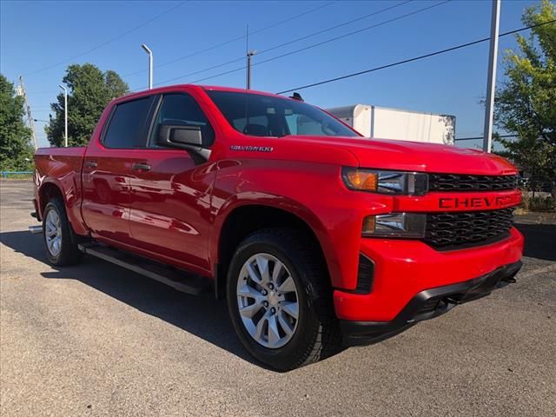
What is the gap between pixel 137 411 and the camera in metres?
2.46

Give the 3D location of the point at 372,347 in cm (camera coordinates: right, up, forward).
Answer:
(67, -100, 326)

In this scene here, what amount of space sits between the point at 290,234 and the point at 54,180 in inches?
156

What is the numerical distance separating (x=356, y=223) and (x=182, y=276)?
1869 mm

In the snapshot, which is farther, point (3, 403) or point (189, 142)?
point (189, 142)

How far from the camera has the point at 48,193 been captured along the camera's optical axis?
5.99m

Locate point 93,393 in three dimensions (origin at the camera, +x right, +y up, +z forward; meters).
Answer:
(-1.07, -1.07, 2.65)

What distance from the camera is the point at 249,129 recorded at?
3.50 m

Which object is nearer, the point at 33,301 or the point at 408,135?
the point at 33,301

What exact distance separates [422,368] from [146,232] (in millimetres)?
2458

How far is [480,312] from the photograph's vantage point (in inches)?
159

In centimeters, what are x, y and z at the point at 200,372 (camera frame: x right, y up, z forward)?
(-50, -104, 291)

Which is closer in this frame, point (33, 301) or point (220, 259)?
point (220, 259)

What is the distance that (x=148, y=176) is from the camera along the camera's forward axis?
12.7 ft

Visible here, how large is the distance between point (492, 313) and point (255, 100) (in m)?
2.81

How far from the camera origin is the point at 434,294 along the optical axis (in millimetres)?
2453

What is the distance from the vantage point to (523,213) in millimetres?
11930

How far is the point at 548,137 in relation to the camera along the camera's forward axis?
13.3 m

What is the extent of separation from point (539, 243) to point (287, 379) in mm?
6083

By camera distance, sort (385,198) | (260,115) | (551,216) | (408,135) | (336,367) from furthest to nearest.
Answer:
1. (408,135)
2. (551,216)
3. (260,115)
4. (336,367)
5. (385,198)

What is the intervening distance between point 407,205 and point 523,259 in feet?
14.9

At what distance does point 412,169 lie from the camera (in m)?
2.48

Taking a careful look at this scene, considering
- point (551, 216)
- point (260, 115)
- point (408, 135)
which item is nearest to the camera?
point (260, 115)
